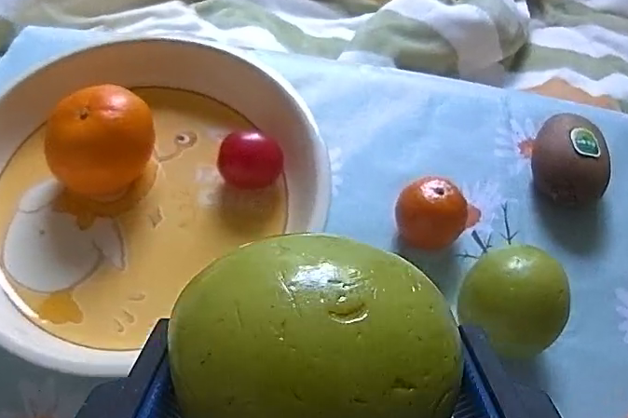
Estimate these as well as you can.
**Seen from the reverse side of a transparent slide of this photo, which side of the kiwi located at (569, 158) is the small red fruit located at (251, 158) on: left or right?**
right

**With pixel x growing to the right, is the x of the kiwi located at (569, 158) minus the x of the small red fruit located at (251, 158) positive or negative?**
positive

**Tap the large green fruit located at (316, 368) on its right side, camera view. Does the large green fruit located at (316, 368) end up farther or closer, relative to the small green fruit located at (513, 300)?**
farther

**Trading the positions of the small green fruit located at (513, 300) and the large green fruit located at (316, 368), which of them, the large green fruit located at (316, 368) or the small green fruit located at (513, 300), moves to the left?**
the small green fruit

**If the arm drove the camera straight at either of the kiwi located at (569, 158) or the large green fruit located at (316, 368) at the same speed, which would leave less time to stop before impact?**
the large green fruit

**If this image were a map with north pointing down, which of the small red fruit located at (251, 158) or the large green fruit located at (316, 368) would lie further north?**
the large green fruit

